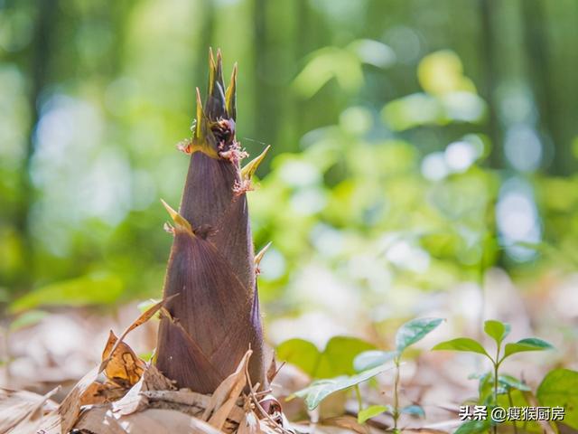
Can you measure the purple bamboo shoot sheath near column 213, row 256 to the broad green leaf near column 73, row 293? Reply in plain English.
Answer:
The straight-line distance between the purple bamboo shoot sheath near column 213, row 256 and the broad green leaf near column 73, row 293 is 444 millimeters.
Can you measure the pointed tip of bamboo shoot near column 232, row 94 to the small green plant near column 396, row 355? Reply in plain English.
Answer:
The straight-line distance between the pointed tip of bamboo shoot near column 232, row 94 and the small green plant near column 396, row 355 is 239 millimeters.
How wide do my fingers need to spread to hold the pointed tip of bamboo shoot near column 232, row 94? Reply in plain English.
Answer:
Edge to edge, the pointed tip of bamboo shoot near column 232, row 94 spans 7 millimeters.
